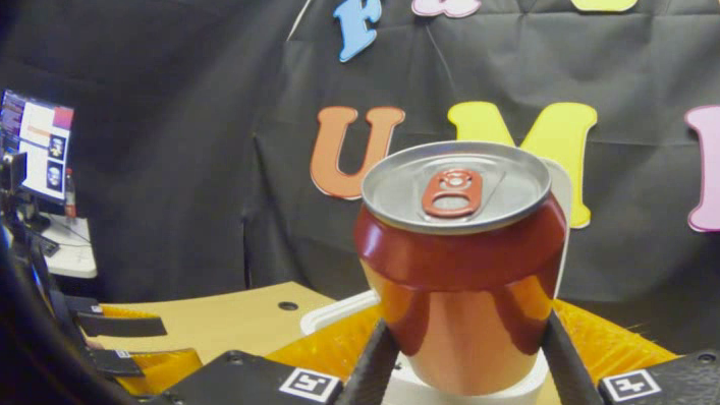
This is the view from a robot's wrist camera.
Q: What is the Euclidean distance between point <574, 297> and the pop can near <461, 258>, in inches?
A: It's about 25.1 inches.
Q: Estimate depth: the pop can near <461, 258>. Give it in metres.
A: 0.078 metres.
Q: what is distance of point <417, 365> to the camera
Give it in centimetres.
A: Point <417, 365> sits about 12.7 centimetres away.
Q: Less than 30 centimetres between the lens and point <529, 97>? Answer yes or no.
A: No
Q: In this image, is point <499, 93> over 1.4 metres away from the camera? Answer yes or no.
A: No
